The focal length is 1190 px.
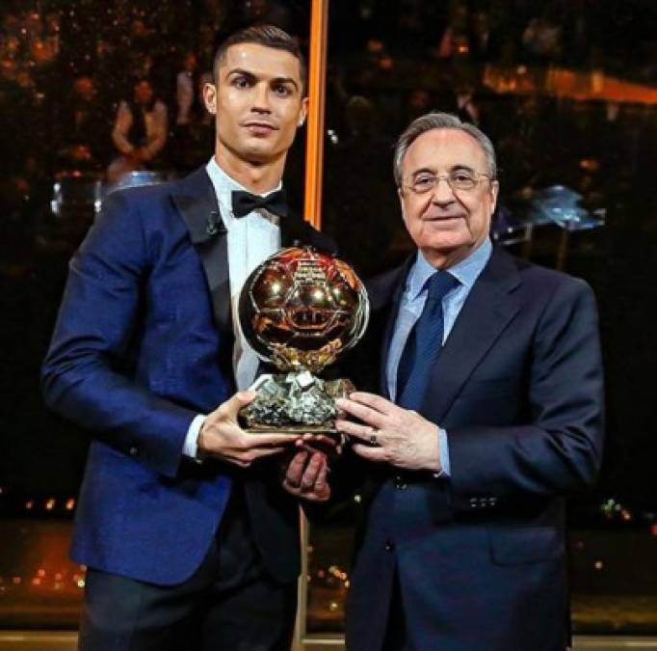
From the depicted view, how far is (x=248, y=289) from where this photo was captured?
1.69 metres

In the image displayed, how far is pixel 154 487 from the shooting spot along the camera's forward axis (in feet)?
5.82

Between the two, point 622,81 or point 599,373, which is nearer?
point 599,373

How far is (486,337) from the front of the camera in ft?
5.67

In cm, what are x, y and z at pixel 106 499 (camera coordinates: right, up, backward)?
(-33, -26, -179)

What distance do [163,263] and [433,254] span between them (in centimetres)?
41

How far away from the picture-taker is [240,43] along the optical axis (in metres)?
1.87

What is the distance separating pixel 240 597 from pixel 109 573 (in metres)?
0.21

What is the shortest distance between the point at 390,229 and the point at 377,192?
11 centimetres

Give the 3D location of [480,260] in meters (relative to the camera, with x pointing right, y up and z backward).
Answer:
(0.23, 0.10, -1.82)

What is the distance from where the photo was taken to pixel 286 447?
1.67m

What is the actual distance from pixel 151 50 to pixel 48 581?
154cm

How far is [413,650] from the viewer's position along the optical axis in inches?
67.4

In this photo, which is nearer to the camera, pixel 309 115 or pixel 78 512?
pixel 78 512

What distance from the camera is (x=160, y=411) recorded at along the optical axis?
1702 mm

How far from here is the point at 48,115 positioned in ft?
10.4

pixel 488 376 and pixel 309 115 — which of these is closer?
pixel 488 376

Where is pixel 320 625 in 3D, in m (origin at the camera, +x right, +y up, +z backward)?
(-0.02, -0.88, -3.48)

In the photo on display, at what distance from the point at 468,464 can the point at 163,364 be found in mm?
477

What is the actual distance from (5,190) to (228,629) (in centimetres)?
177

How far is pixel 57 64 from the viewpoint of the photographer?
3162 millimetres
